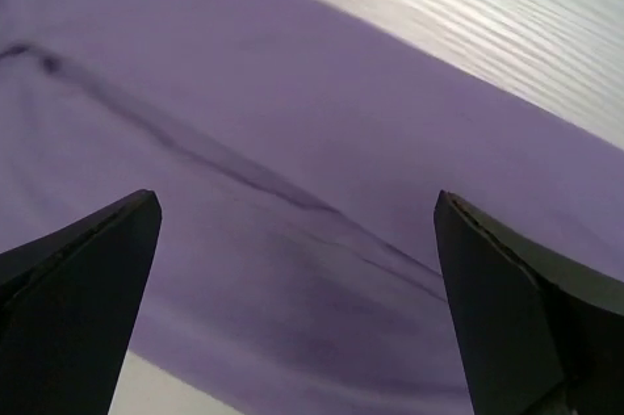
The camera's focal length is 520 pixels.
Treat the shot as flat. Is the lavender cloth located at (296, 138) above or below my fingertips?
Above

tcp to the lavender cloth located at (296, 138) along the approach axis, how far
90 millimeters

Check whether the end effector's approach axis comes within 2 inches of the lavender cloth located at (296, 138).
No

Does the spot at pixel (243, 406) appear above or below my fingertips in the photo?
Below

